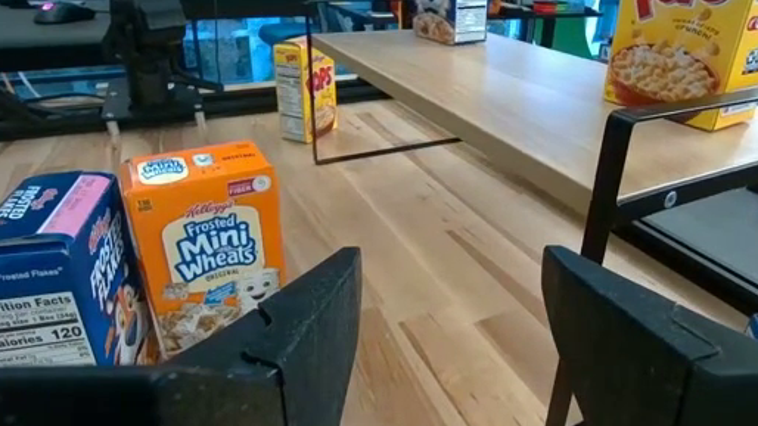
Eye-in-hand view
**Question:** If the camera had to face the blue cereal box near [44, 283] squarely, which way would it rotate, left or right?
**Answer:** Left.

**Question:** To look directly at the orange box near [202, 190], should a person facing the camera head-on turn right or left?
**Answer:** Right.

